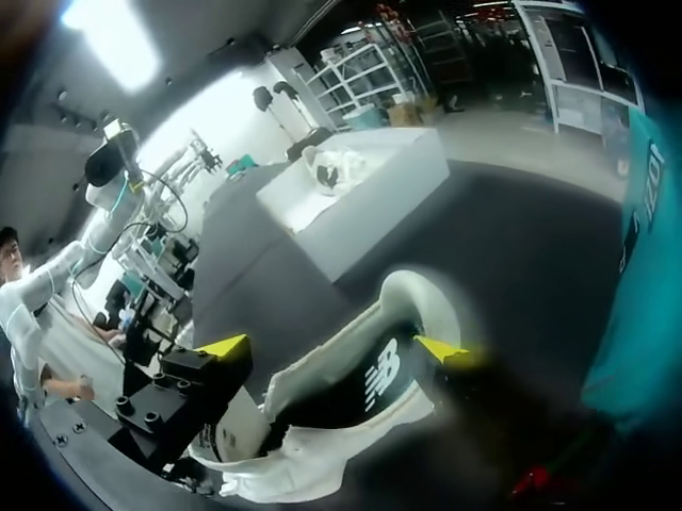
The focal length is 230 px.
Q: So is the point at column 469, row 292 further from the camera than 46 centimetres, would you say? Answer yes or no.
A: no
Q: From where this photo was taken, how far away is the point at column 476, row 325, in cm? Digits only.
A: 17.9
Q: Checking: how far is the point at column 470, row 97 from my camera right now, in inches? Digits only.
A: 99.2
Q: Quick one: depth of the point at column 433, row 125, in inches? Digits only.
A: 97.6
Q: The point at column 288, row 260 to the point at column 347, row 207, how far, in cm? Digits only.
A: 20.8
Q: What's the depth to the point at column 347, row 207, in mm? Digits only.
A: 287
